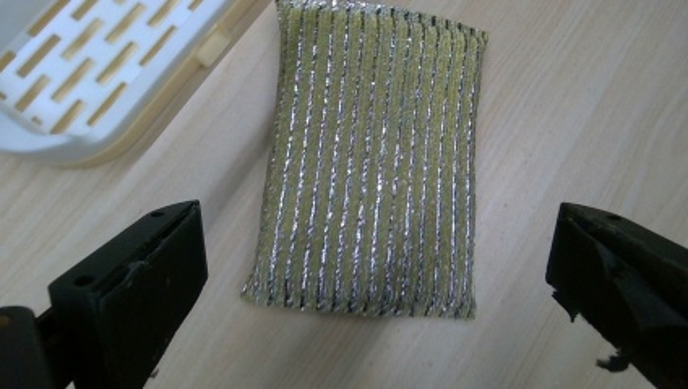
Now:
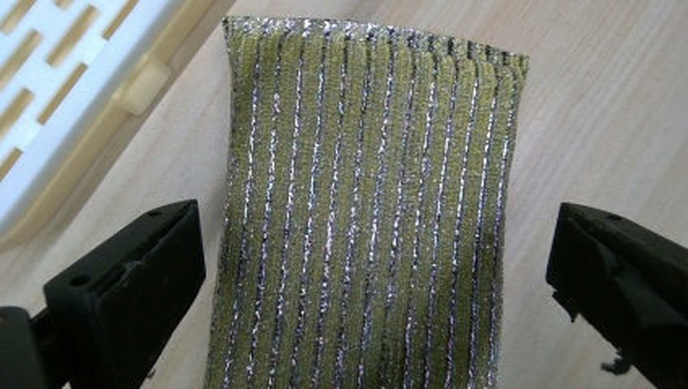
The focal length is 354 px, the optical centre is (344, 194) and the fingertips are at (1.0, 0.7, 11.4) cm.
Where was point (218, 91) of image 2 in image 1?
[266, 52]
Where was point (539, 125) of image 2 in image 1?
[498, 84]
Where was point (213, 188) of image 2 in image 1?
[261, 121]
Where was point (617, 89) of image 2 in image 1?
[553, 60]
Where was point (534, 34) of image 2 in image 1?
[493, 21]
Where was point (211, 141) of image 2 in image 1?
[261, 89]
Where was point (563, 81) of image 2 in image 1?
[514, 53]
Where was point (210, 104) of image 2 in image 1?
[260, 62]
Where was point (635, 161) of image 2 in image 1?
[568, 110]
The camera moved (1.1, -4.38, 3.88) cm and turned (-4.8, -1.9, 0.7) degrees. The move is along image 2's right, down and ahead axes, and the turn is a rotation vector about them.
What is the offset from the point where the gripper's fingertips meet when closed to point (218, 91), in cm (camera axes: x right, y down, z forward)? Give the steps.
Same point in image 1: (266, 52)
Lens distortion: small
Without the rotation = (266, 52) rotated by (4.8, 1.9, -0.7) degrees = (274, 18)
Disparity in y = 18 - 91 = -73 px
Pixels from centre = 18 - 194 = -176 px
Depth = (focal length · move down - pixels from centre · move ahead) / disparity = (354 · (-4.38) - (-176) · 3.88) / (-73) = (-1550.52 - (-682.88)) / (-73) = -867.64 / (-73) = 11.9 cm
Right of the camera = (x - centre x) · depth / focal length = (218 - 344) · 11.9 / 354 = -4.2 cm
Down from the camera = (y - centre y) · depth / focal length = (91 - 194) · 11.9 / 354 = -3.5 cm
From the fingertips = (right, down, depth) - fingertips = (-4.2, -3.5, 11.9) - (1.0, 0.7, 11.4) = (-5.2, -4.2, 0.5) cm
Is that point where the fingertips would close? no
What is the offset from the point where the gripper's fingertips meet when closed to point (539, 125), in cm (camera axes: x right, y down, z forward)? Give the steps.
Same point in image 1: (498, 84)
Lens distortion: small
Without the rotation = (498, 84) rotated by (4.8, 1.9, -0.7) degrees = (516, 46)
Disparity in y = 46 - 125 = -79 px
Pixels from centre = 46 - 194 = -148 px
Depth = (focal length · move down - pixels from centre · move ahead) / disparity = (354 · (-4.38) - (-148) · 3.88) / (-79) = (-1550.52 - (-574.24)) / (-79) = -976.28 / (-79) = 12.4 cm
Right of the camera = (x - centre x) · depth / focal length = (539 - 344) · 12.4 / 354 = 6.8 cm
Down from the camera = (y - centre y) · depth / focal length = (125 - 194) · 12.4 / 354 = -2.4 cm
From the fingertips = (right, down, depth) - fingertips = (6.8, -2.4, 12.4) - (1.0, 0.7, 11.4) = (5.8, -3.1, 1.0) cm
Is that point where the fingertips would close? no
